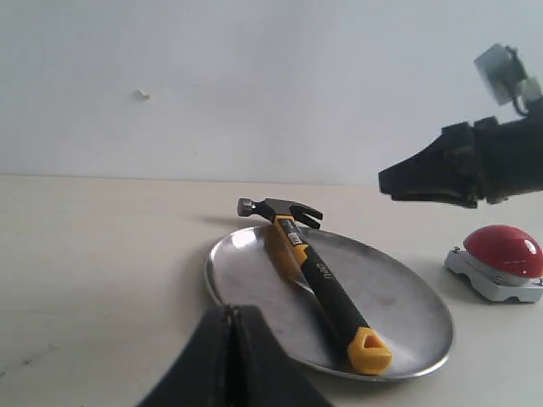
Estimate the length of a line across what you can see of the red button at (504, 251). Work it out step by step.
Real size: about 5.4 cm
Edge pixels: (500, 270), (511, 228)
Size in pixels = sqrt((511 - 500)^2 + (270 - 228)^2) = 43 px
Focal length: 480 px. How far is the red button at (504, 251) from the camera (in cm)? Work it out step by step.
Distance from the camera = focal length * real size / size in pixels = 480 * 5.4 / 43 = 60.3 cm
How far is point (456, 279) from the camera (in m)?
0.604
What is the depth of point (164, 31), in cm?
61.0
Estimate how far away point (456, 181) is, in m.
0.373
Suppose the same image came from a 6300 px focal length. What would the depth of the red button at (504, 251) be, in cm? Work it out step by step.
Distance from the camera = focal length * real size / size in pixels = 6300 * 5.4 / 43 = 791.2 cm
